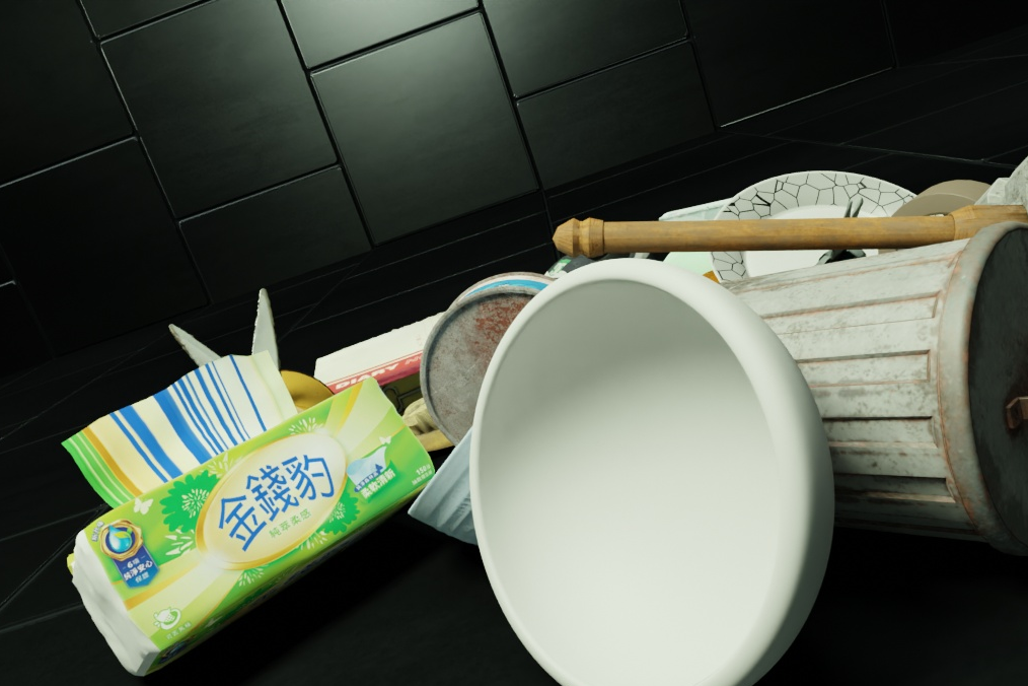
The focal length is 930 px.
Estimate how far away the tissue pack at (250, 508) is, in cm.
55.6
